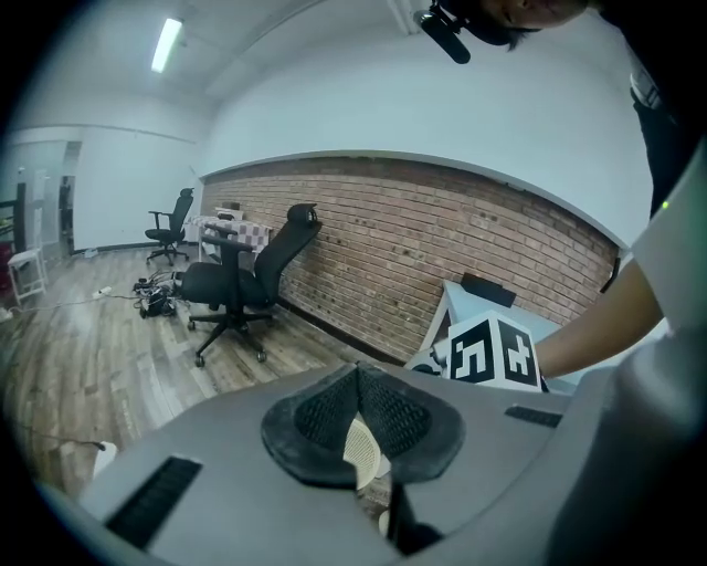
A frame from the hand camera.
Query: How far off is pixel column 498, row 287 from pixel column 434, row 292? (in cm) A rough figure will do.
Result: 39
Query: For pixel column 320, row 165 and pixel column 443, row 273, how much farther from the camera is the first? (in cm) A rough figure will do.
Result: 25
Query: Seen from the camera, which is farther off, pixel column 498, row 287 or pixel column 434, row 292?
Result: pixel column 434, row 292
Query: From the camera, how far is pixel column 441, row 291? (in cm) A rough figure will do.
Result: 98
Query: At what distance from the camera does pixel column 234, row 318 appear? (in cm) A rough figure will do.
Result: 97
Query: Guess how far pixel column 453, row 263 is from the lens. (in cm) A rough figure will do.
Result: 93
